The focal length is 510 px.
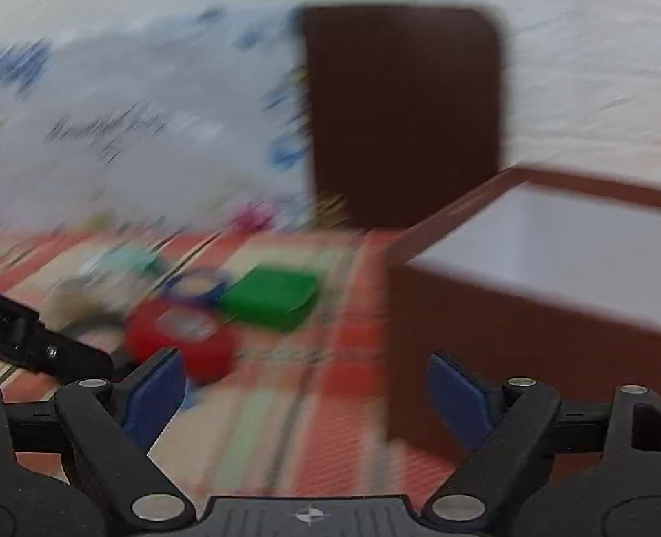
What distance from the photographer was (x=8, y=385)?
0.282 m

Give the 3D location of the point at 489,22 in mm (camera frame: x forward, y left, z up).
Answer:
(432, -155, 233)

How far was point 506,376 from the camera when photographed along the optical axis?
0.183 meters

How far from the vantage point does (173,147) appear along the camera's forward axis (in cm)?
52.1

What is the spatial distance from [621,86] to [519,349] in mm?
422

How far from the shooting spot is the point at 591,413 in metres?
0.082

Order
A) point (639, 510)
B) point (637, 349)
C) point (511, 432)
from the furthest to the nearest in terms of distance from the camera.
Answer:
point (637, 349)
point (511, 432)
point (639, 510)

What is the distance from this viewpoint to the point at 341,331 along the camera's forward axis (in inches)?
13.68

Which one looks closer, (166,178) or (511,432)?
(511,432)

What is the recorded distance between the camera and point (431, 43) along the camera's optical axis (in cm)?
44.8

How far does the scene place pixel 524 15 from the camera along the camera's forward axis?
43.9 cm

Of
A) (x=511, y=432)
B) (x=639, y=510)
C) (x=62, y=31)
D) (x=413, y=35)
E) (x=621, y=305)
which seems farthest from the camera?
(x=62, y=31)

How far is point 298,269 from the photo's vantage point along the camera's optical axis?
0.396 metres

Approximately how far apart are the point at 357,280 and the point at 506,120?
0.725 ft

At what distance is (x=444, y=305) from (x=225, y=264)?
11.51 inches

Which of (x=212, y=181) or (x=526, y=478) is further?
(x=212, y=181)

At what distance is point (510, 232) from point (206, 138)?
0.331m

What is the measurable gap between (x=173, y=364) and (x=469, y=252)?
200 mm

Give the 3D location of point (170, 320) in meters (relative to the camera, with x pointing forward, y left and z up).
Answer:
(0.308, 0.099, -0.034)

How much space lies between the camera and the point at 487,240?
0.970 feet

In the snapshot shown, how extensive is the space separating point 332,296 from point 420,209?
0.551 ft

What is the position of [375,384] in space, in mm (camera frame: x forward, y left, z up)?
(291, -26, -68)

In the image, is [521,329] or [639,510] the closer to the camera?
[639,510]
